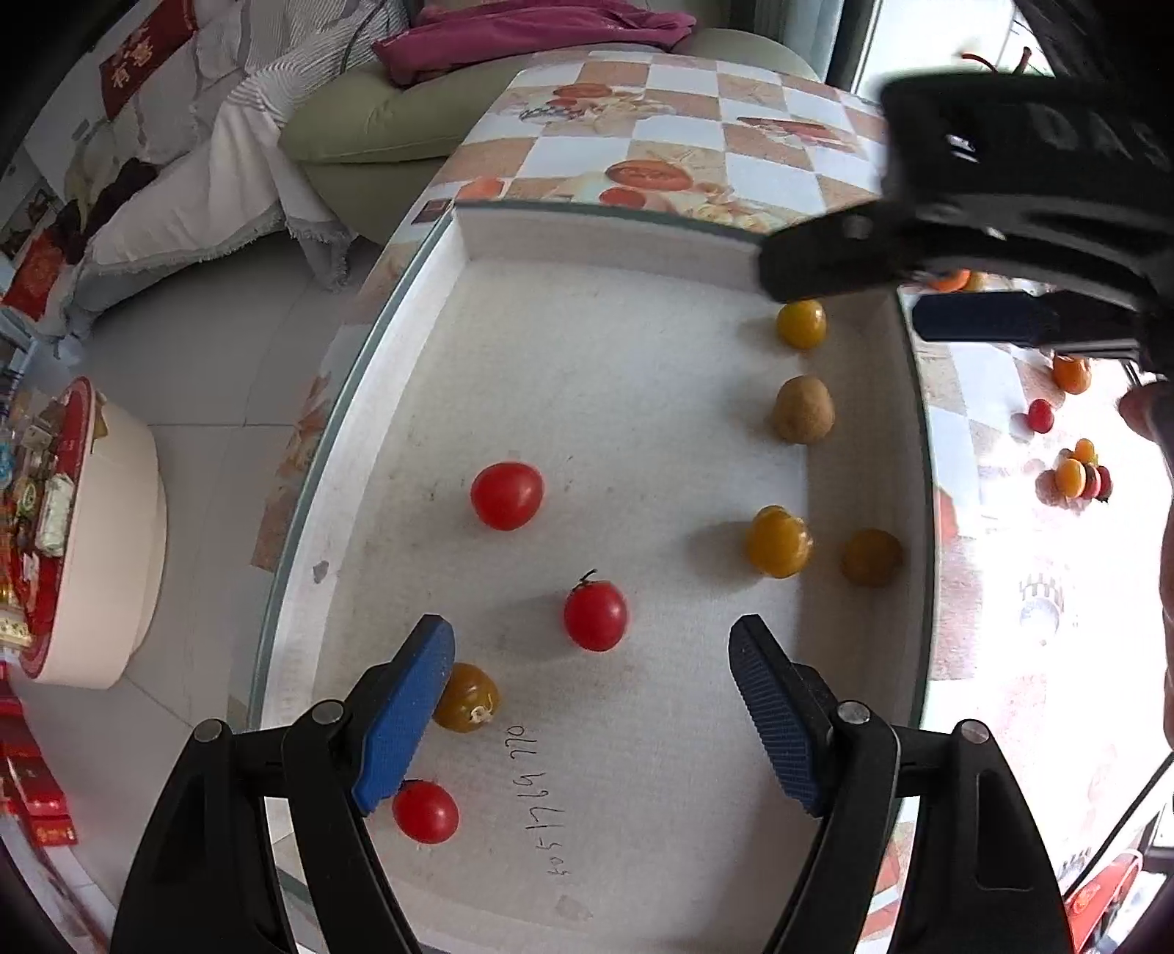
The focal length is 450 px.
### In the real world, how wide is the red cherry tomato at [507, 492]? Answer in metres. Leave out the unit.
0.023

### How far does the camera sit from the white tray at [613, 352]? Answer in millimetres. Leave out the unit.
176

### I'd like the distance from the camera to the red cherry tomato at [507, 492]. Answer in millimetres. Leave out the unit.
138

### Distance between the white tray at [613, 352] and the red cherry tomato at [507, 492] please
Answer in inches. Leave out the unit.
3.0

